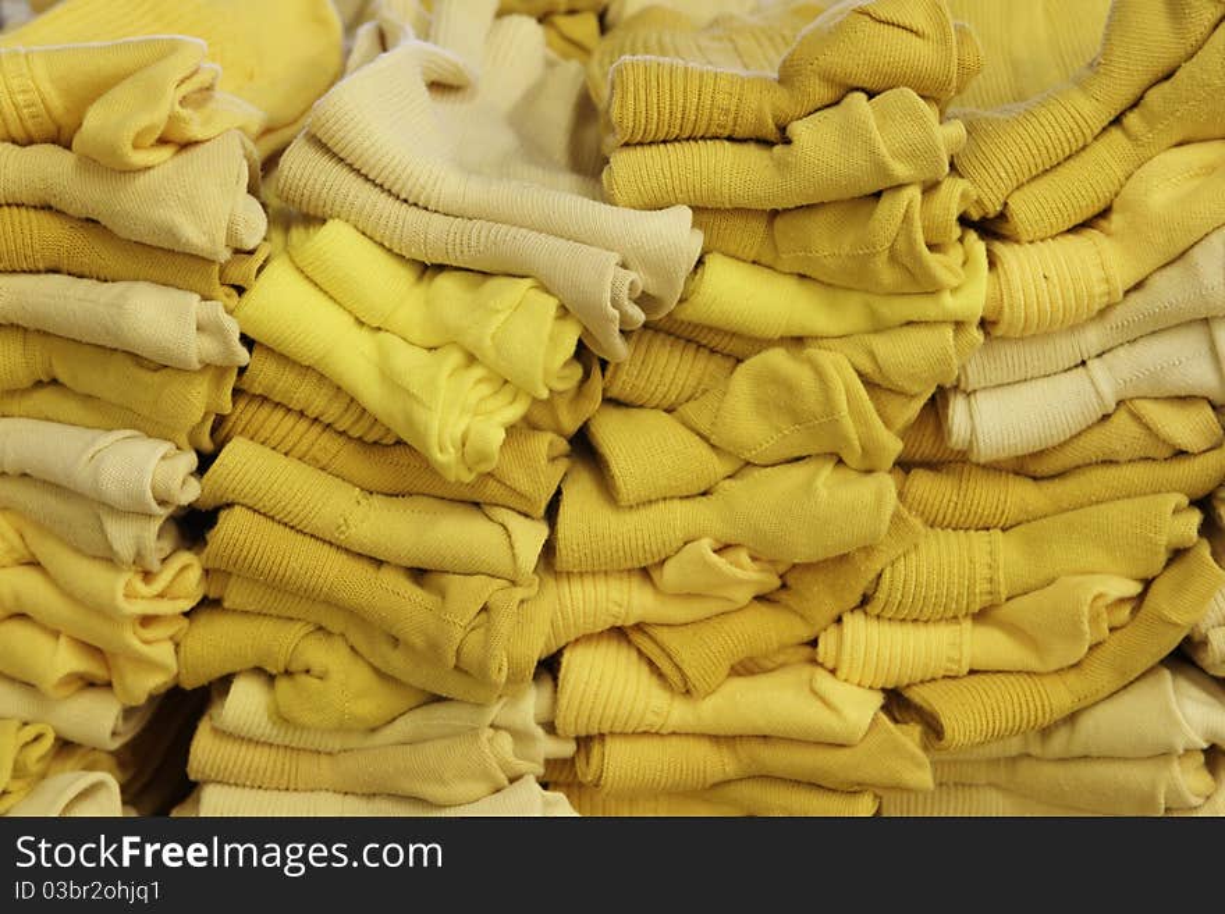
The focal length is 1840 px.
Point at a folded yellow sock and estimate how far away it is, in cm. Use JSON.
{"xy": [369, 806], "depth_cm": 59.2}
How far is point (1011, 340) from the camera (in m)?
0.565
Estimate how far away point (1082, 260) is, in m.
0.551
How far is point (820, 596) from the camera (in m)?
0.582
